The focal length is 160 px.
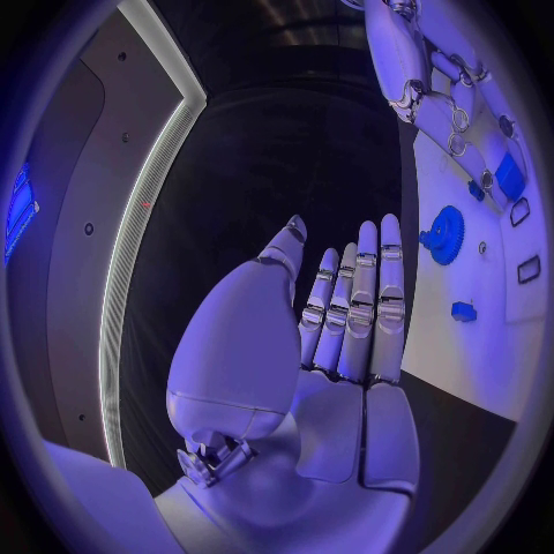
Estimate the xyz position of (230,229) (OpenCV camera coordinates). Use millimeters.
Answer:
(-248, -192, 748)

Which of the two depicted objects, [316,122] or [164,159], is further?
[164,159]

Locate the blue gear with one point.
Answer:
(443, 234)

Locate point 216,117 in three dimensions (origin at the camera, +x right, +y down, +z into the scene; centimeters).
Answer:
(-51.5, -104.0, 95.8)

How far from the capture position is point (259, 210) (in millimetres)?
715

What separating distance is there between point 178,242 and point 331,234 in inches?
34.64

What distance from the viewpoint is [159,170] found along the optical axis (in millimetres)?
975

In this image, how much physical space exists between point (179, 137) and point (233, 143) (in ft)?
2.250

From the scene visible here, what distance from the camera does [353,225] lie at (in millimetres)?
584

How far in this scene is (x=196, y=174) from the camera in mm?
894

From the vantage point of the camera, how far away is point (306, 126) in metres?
0.704

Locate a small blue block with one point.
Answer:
(462,312)

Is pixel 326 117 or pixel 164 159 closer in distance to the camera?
pixel 326 117

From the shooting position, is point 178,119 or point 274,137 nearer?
point 274,137

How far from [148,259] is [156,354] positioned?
1.870ft

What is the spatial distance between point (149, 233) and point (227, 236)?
0.830 meters

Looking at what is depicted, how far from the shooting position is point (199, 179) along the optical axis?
34.56 inches

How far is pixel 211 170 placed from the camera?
854 mm

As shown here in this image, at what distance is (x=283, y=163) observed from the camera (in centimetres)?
71.2

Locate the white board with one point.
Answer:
(484,346)
